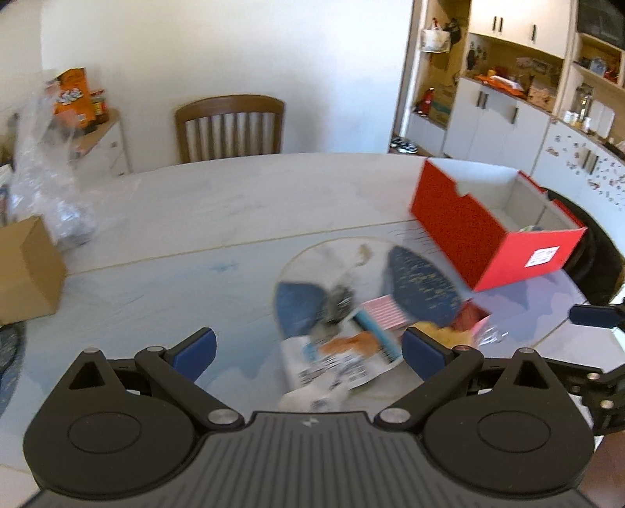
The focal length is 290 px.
The spot at pixel <289, 113> — depth? Roughly is fine. Answer: 1179 millimetres
Say which is nearer to the lens: the spot at pixel <389, 429> or the spot at pixel <458, 45>. Answer: the spot at pixel <389, 429>
What distance is the spot at pixel <230, 421> from the camera at? Roughly is fine. Answer: 58 millimetres
